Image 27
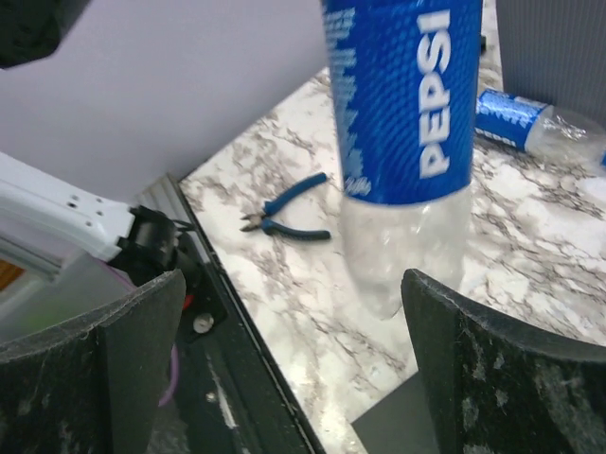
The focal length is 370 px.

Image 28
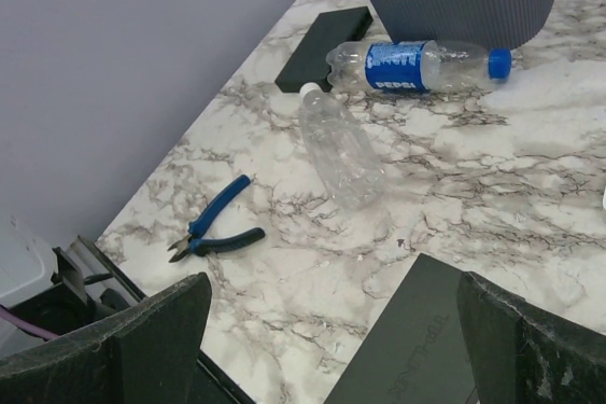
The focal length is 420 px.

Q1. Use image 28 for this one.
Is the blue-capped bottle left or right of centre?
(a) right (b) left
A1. (a)

